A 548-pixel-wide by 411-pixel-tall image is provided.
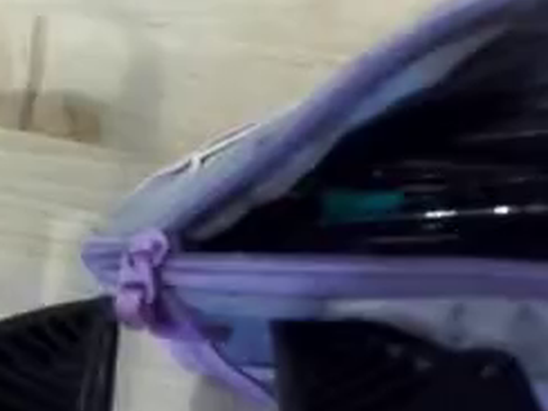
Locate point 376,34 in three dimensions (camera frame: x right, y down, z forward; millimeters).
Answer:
(32, -55, 276)

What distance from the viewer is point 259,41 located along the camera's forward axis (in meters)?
0.288

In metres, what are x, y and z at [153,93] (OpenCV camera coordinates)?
(-0.044, -0.041, 0.299)

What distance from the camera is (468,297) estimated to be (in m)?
0.167

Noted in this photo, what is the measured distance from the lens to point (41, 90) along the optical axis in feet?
1.032

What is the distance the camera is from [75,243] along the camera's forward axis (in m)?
0.302

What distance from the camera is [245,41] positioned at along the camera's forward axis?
290mm

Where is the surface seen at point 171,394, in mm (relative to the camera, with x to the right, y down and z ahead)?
(-36, 66, 284)

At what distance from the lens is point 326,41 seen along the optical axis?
0.281m

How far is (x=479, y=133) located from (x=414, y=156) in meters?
0.018

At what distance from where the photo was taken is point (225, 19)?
0.962 feet

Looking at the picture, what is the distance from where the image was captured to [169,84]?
297 mm

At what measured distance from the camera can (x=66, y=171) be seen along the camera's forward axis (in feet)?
1.006

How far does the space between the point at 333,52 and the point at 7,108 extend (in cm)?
13.1
